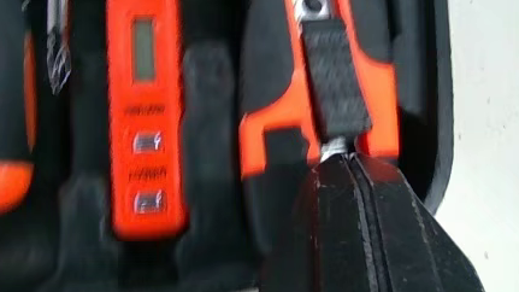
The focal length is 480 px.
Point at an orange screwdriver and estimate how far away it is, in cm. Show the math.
Pixel: (141, 86)
Endpoints: (107, 48), (180, 46)
Size in pixels = sqrt((180 - 107)^2 + (48 - 46)^2) = 73 px
Physical size ≈ 1.6 cm
Distance from the camera = focal length * physical size / size in pixels = 480 * 1.6 / 73 = 10.5 cm
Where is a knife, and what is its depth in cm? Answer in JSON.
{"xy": [318, 13], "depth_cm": 11.2}
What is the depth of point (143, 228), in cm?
10.3
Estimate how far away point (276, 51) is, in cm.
10.6
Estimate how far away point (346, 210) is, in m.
0.072
